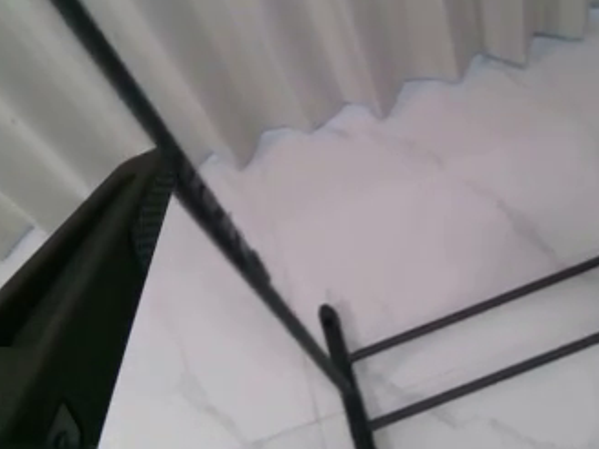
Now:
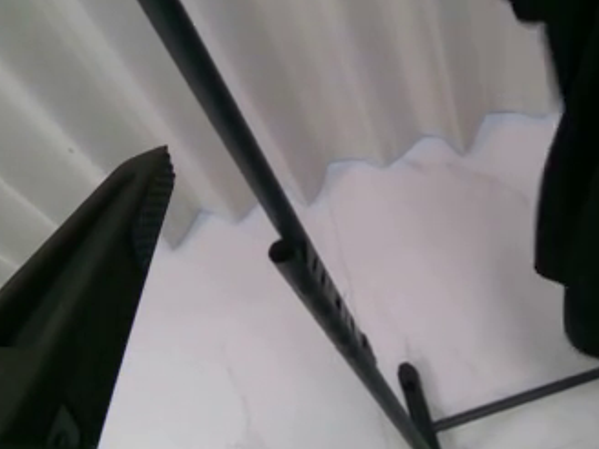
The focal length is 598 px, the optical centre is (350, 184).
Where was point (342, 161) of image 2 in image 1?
[275, 129]
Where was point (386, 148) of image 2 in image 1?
[311, 114]
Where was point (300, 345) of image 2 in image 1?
[234, 296]
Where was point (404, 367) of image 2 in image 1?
[324, 308]
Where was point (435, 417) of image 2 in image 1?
[351, 349]
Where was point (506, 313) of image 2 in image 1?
[418, 257]
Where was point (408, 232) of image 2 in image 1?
[333, 192]
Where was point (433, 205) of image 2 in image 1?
[357, 167]
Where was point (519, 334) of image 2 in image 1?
[428, 275]
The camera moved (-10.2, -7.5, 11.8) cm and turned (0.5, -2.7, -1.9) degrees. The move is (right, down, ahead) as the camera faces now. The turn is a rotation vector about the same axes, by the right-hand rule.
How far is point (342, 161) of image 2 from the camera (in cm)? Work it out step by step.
Same point in image 1: (275, 129)
Lens distortion: small
Without the rotation = (275, 129) rotated by (-0.5, 2.7, 1.9) degrees = (305, 133)
Parallax in x = 305 - 342 = -37 px
Pixels from centre = 305 - 350 = -45 px
Depth = (focal length * move right - pixels from centre * move ahead) / parallax = (598 * (-10.2) - (-45) * 11.8) / (-37) = (-6099.6 - (-531)) / (-37) = -5568.6 / (-37) = 150.5 cm
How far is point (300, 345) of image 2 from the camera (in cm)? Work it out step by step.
Same point in image 1: (234, 296)
Lens distortion: small
Without the rotation = (234, 296) rotated by (-0.5, 2.7, 1.9) degrees = (259, 297)
Parallax in y = 297 - 345 = -48 px
Pixels from centre = 297 - 184 = 113 px
Depth = (focal length * move down - pixels from centre * move ahead) / parallax = (598 * (-7.5) - 113 * 11.8) / (-48) = (-4485 - 1333.4) / (-48) = -5818.4 / (-48) = 121.2 cm
